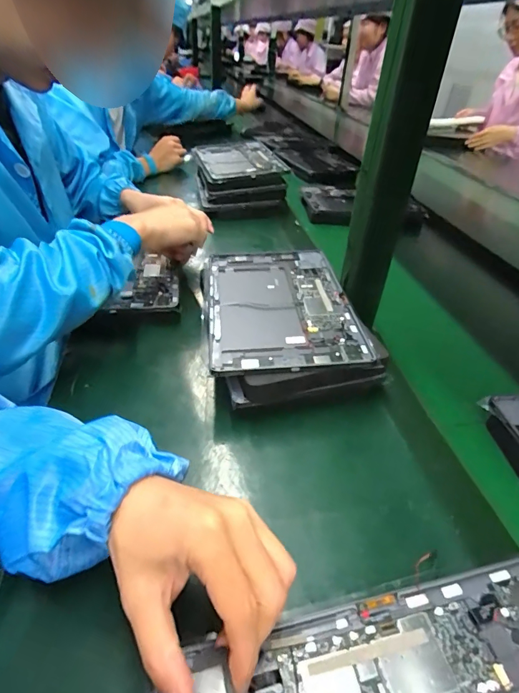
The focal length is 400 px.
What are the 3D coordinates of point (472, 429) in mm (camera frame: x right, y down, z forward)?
(226, 88, 424)

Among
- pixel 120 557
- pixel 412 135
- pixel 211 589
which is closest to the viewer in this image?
pixel 211 589

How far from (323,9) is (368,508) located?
2.485m

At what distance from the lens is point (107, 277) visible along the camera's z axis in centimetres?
42.6

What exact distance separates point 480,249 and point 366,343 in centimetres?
50.6

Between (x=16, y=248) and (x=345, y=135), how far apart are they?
147.0 centimetres

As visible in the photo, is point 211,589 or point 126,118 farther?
point 126,118

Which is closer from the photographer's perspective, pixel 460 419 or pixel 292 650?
pixel 292 650

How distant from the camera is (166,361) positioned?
478mm

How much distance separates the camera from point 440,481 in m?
0.357

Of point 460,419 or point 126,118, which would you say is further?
point 126,118

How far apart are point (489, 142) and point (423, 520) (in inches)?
67.12

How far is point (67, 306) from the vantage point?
1.266 ft

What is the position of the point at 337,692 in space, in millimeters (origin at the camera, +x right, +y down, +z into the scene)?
(43, 190, 219)

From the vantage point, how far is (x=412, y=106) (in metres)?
0.826

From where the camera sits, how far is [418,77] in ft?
2.423

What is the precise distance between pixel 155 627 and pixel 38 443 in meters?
0.163

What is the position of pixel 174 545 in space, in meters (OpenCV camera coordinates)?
(-0.043, 0.101, 0.202)

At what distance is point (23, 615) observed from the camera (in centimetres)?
27.1

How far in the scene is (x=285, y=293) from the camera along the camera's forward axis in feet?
1.662

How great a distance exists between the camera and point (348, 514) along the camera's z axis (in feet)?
1.096

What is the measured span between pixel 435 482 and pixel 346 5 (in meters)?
2.015

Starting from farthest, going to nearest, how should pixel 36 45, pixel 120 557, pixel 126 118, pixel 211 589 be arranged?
pixel 126 118 > pixel 36 45 > pixel 120 557 > pixel 211 589
